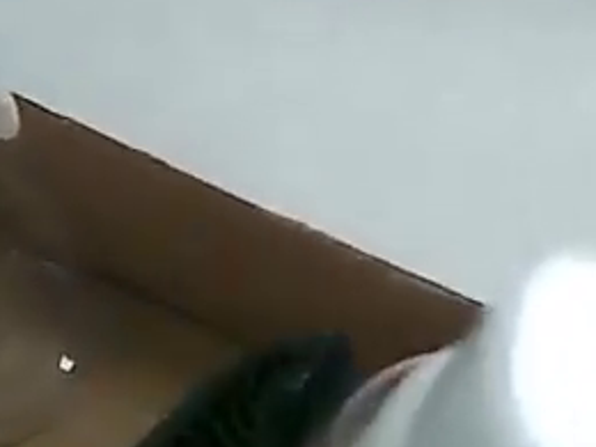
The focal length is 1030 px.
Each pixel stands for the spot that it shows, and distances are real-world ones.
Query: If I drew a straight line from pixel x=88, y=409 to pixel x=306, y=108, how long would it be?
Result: 91 millimeters
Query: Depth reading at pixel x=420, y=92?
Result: 276 millimeters
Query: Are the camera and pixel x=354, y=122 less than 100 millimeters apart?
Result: no
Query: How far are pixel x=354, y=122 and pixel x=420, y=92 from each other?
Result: 21 millimeters
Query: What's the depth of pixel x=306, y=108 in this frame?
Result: 272 millimeters
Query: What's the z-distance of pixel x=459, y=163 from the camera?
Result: 262 millimeters
